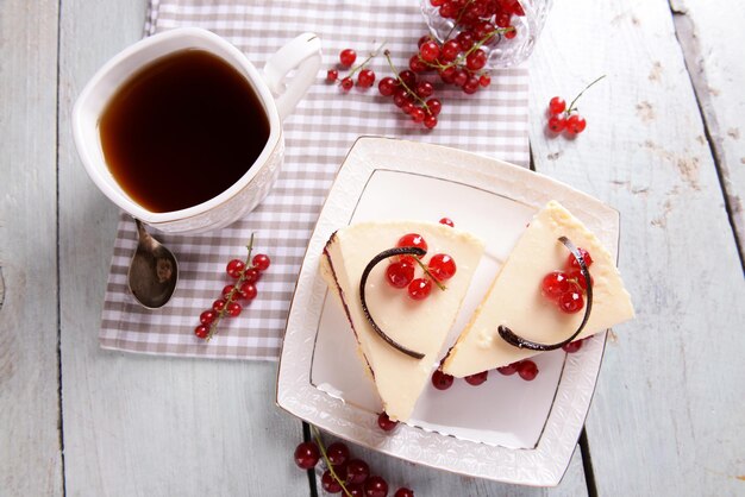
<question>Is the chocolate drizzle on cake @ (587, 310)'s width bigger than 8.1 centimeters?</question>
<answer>No.</answer>
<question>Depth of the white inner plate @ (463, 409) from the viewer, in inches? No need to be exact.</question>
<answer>20 inches.</answer>
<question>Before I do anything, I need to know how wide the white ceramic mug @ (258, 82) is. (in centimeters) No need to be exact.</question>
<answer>9 centimeters.</answer>
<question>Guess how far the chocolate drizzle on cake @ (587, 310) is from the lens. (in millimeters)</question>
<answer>477 millimeters.</answer>
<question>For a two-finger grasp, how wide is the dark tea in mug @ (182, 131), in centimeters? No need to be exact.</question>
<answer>8 centimeters.</answer>
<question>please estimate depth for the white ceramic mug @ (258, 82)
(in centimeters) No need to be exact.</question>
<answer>45 centimeters.</answer>
